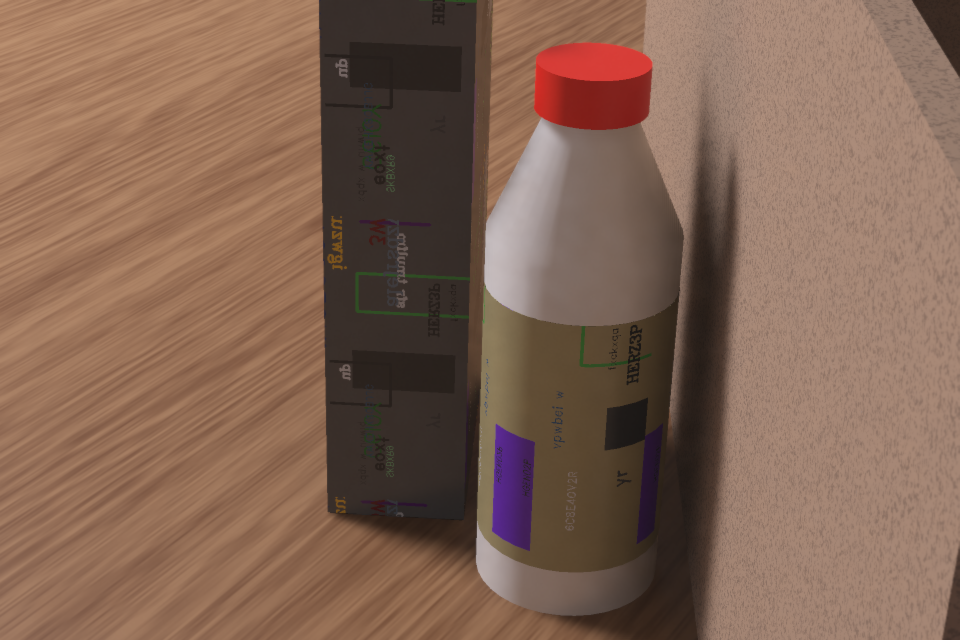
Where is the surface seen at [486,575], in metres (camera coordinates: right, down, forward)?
(0.002, 0.074, 0.514)

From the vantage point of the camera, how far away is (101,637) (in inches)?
19.22

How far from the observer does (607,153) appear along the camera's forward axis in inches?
17.76

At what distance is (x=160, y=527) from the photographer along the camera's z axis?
1.760ft

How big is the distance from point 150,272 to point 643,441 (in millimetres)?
277

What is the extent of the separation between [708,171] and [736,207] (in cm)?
7.0

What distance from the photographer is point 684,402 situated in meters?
0.558

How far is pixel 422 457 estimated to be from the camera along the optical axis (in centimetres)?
53.3

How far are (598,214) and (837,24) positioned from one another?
0.147 meters

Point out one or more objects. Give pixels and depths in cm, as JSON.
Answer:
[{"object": "bottle", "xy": [578, 344], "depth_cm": 46.2}]

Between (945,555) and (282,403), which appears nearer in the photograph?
(945,555)

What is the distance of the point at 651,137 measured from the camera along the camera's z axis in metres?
0.740

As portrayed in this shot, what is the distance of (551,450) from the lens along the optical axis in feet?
1.569

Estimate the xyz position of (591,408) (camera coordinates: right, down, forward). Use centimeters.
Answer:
(3.0, 2.4, 47.1)

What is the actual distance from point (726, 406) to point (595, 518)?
59 mm

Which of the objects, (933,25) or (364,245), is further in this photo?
(933,25)

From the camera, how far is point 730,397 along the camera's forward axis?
1.450 ft

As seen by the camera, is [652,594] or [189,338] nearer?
[652,594]
